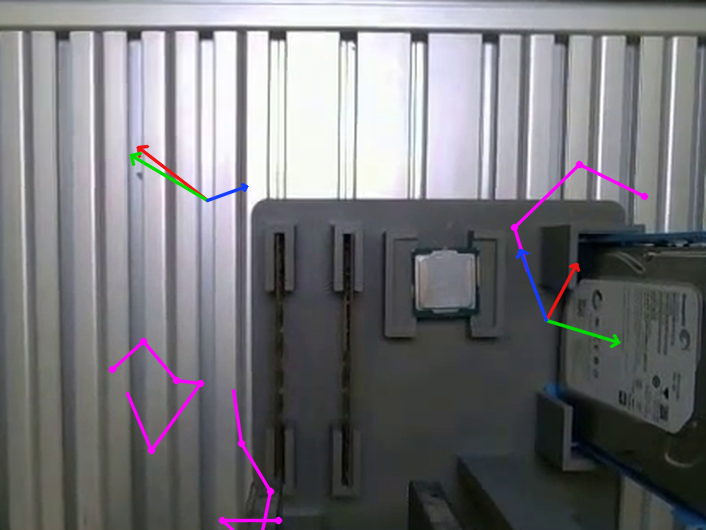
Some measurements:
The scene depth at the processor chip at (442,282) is 35.1cm.
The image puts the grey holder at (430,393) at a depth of 36.2cm.
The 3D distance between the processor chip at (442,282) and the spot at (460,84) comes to 11.1cm.
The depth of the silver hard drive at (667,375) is 26.7cm.
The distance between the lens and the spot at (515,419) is 36.7cm.
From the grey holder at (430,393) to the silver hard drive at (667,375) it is 13.0cm.
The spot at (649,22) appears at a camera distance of 37.7cm.
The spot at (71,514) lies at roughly 35.3cm from the camera.
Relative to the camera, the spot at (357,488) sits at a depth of 34.1cm.
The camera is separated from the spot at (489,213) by 36.4cm.
